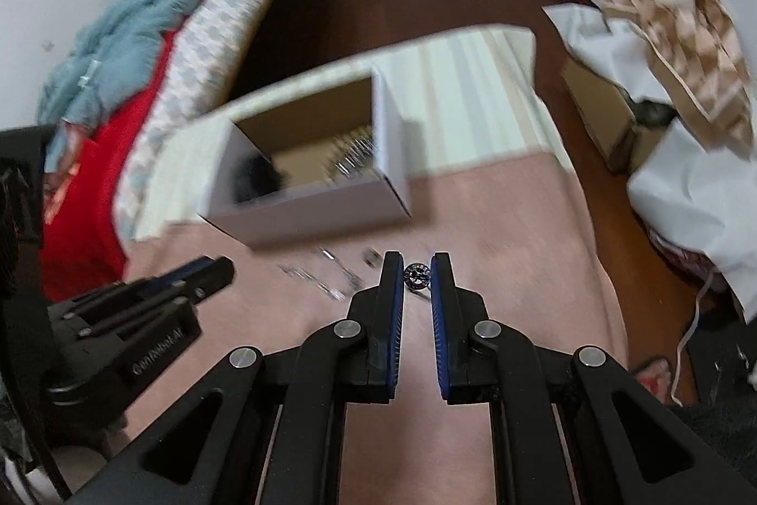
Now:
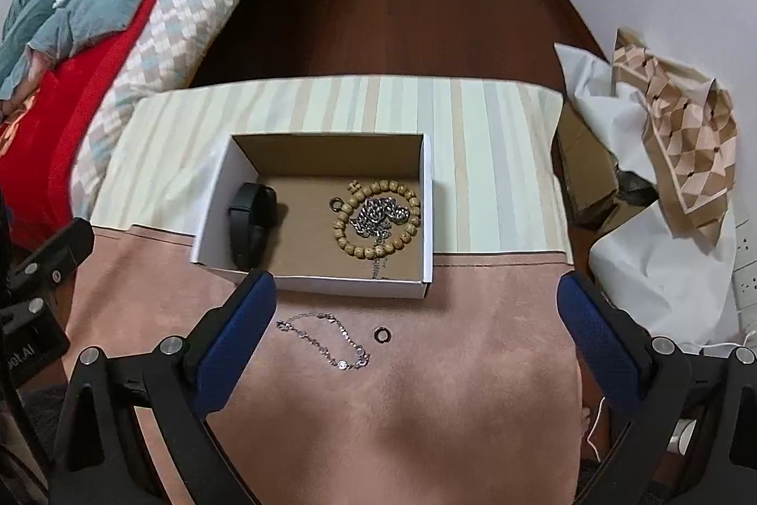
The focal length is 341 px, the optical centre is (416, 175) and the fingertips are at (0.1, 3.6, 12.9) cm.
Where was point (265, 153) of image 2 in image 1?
[262, 131]
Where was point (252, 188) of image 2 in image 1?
[253, 159]
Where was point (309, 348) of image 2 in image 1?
[311, 286]
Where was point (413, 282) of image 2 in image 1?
[374, 180]
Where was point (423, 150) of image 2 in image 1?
[375, 83]
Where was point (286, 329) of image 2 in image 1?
[292, 273]
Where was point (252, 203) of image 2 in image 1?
[253, 168]
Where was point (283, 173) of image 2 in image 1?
[283, 146]
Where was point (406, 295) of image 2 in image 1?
[388, 215]
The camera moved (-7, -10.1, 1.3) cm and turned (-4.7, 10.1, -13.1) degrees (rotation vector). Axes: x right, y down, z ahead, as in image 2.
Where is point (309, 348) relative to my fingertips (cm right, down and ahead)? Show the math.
In image 1: (311, 286)
Lens distortion: too large to triangulate
Depth by eye ≈ 25.2 cm
Right of the camera ≈ -9.1 cm
Down from the camera ≈ 14.7 cm
Offset = (right, down, depth) - fingertips = (-9.1, 14.7, 25.2) - (0.1, 3.6, 12.9) = (-9.2, 11.1, 12.3) cm
Between the fingers? no
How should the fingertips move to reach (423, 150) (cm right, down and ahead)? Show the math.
In image 1: (375, 83)
Lens distortion: small
With the camera's turn undone = (375, 83) rotated by (4.7, -10.1, 13.1) degrees = (338, 34)
Shift in y = 34 - 150 = -116 px
Pixels from centre = 34 - 175 = -141 px
Depth = (focal length * move down - pixels from centre * move ahead) / shift = (341 * (-10.1) - (-141) * 1.3) / (-116) = (-3444.1 - (-183.3)) / (-116) = -3260.8 / (-116) = 28.1 cm
Right of the camera = (x - centre x) * depth / focal length = (423 - 416) * 28.1 / 341 = 0.6 cm
Down from the camera = (y - centre y) * depth / focal length = (150 - 175) * 28.1 / 341 = -2.1 cm
Offset = (right, down, depth) - fingertips = (0.6, -2.1, 28.1) - (0.1, 3.6, 12.9) = (0.5, -5.7, 15.2) cm
Between the fingers? no
